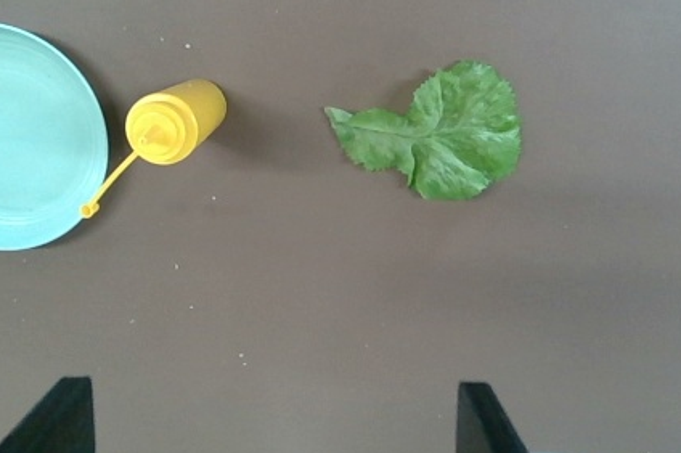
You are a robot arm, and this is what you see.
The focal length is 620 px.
Q1. What two moves in the plane normal to the approach direction would put the TCP in line with the yellow squeeze bottle, in centimetres? Round it. Answer in JSON. Count right and up as positive.
A1. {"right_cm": -8, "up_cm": 6}

Q2. How close are the fingertips to the ruffled green lettuce leaf, distance-wise, in centimetres? Round it. Answer in JSON.
A2. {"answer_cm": 40}

Q3. Compute the distance along the gripper's forward axis from the finger tips to the yellow squeeze bottle. Give it in centimetres. Round it. Answer in JSON.
A3. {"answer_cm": 24}

